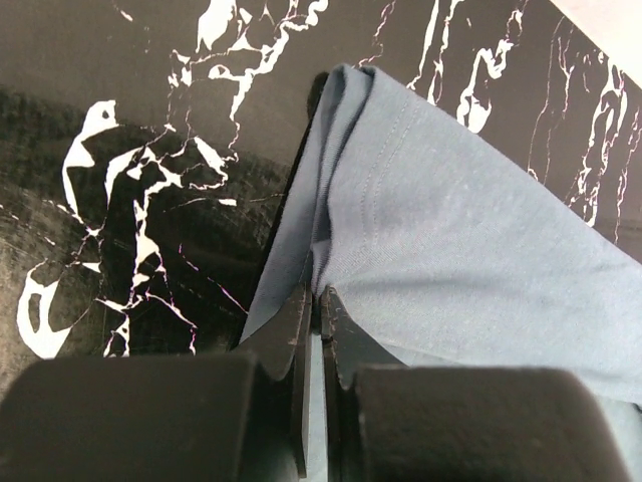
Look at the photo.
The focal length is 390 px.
Input: Please verify whether the lens is less than 10 cm from the spot at <463, 127>.
Output: No.
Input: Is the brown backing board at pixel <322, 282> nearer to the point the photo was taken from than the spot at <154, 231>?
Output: The camera can't see the brown backing board from here.
Input: Can you tell how far the spot at <224, 43> is from the camera? Answer in a sentence.
Output: By my estimate, the spot at <224, 43> is 12.8 cm from the camera.
Input: Report the depth value at the shirt at pixel <451, 231>. Answer in a sentence.
Output: From the viewpoint of this photo, the shirt at pixel <451, 231> is 18.6 cm away.
